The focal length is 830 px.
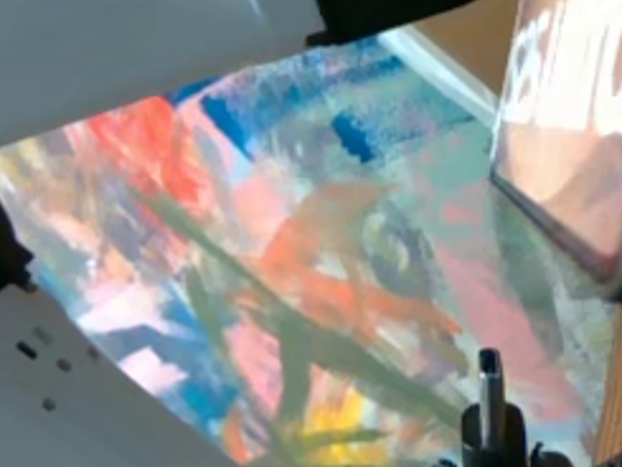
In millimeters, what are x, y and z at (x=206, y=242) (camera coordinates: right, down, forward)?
(-132, 12, 1152)

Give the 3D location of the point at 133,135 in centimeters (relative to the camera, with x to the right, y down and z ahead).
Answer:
(-21.4, -12.3, 109.1)

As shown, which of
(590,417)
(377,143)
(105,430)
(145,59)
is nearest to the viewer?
(145,59)

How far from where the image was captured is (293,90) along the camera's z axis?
94.8cm

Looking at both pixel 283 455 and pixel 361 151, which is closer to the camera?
pixel 361 151

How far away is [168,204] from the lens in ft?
3.74

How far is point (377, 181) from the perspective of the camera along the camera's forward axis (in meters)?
0.97

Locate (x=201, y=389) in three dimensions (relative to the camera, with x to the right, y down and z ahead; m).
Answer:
(-0.164, 0.247, 1.366)

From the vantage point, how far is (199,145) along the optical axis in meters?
1.06

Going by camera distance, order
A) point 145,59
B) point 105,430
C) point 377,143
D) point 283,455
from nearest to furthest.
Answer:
1. point 145,59
2. point 105,430
3. point 377,143
4. point 283,455

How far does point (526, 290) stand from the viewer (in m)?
0.97

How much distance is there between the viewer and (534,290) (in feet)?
3.17

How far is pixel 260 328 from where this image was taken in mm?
1220

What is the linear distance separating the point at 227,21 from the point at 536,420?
0.98 m

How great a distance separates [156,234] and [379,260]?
0.33 m

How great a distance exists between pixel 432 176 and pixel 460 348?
10.58 inches

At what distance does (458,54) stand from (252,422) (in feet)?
2.56

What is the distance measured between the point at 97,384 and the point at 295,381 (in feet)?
3.06

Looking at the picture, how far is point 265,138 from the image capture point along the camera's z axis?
1004mm

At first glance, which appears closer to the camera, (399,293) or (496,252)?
(496,252)

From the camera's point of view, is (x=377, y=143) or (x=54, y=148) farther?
(x=54, y=148)

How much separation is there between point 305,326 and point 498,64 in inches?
20.70

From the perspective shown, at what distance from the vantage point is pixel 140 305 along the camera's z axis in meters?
1.29
